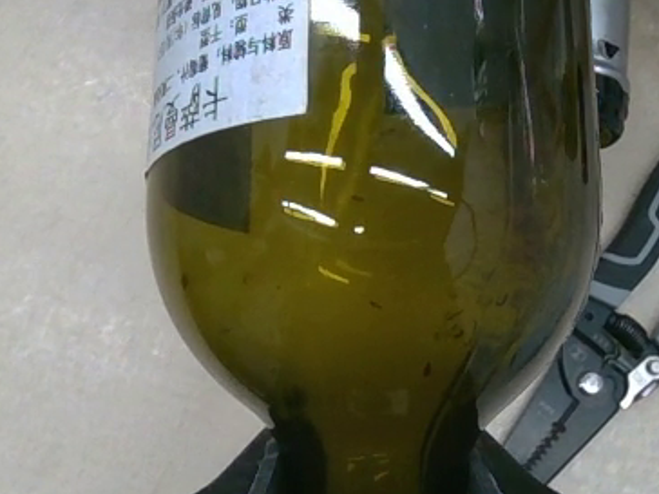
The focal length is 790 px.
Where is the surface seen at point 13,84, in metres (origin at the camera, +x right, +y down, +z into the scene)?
(-0.123, -0.064, 0.317)

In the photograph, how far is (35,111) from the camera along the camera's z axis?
31.4 centimetres

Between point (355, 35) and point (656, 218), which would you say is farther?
point (656, 218)

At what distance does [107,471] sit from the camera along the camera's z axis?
0.917 feet

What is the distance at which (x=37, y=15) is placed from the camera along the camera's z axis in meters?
0.32

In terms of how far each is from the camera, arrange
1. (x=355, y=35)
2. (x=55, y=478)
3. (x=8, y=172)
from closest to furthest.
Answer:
(x=355, y=35), (x=55, y=478), (x=8, y=172)

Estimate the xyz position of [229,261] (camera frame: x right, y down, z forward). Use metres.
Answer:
(-0.013, 0.002, 0.108)

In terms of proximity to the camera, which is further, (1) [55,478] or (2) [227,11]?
(1) [55,478]

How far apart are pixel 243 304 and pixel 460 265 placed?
0.098 feet

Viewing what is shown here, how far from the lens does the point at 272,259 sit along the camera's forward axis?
0.343 ft

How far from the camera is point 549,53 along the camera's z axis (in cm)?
11.0

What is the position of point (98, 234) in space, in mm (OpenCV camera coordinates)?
(-86, -5, 301)

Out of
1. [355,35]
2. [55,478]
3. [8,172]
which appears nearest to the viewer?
[355,35]

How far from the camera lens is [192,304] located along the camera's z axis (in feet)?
0.38

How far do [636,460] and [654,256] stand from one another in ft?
0.24

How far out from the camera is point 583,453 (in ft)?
0.90

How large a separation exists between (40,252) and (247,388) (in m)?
0.21

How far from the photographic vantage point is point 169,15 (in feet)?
0.40

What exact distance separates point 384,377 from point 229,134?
0.126ft

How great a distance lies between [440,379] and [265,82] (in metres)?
0.05

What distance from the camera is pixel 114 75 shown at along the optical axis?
317mm

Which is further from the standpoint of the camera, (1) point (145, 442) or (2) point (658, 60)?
(2) point (658, 60)

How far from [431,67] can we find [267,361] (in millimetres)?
46
